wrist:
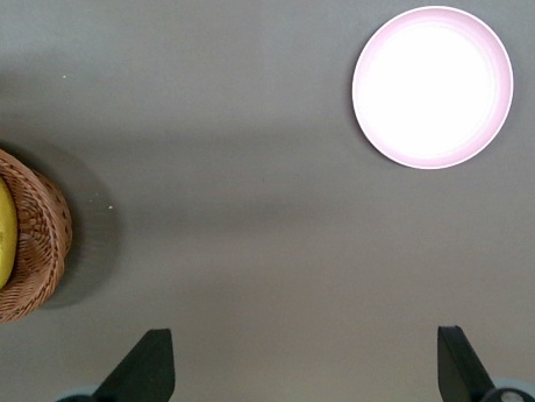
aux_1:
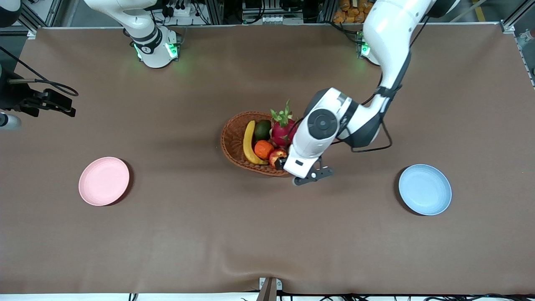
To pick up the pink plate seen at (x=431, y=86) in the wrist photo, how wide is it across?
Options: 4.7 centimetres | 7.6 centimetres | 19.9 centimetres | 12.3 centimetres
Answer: 19.9 centimetres
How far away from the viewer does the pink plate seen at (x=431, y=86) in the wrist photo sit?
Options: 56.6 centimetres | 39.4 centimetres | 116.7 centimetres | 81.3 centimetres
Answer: 56.6 centimetres
